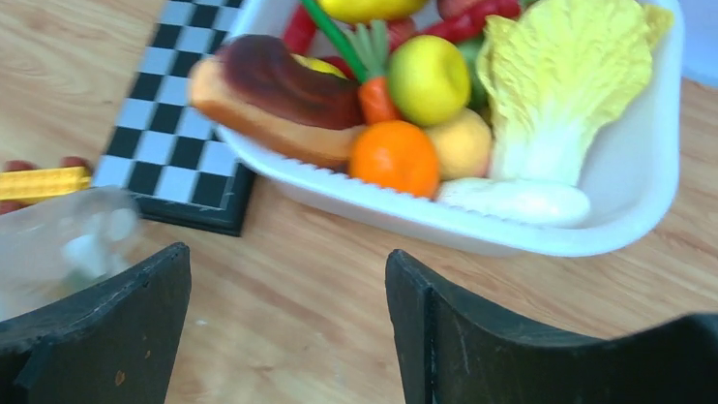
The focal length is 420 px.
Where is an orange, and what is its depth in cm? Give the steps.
Location: (394, 160)
Opposite edges: (353, 144), (438, 165)
Apparent size = √((438 - 353)² + (165 - 144)²) = 88 px
True size ≈ 7.4 cm
Distance from the camera = focal length · true size / apparent size = 420 · 7.4 / 88 = 35.3 cm
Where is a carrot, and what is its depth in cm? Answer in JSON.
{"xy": [369, 41], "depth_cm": 38.2}
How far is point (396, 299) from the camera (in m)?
0.13
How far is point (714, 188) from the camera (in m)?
0.42
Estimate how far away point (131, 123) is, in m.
0.45
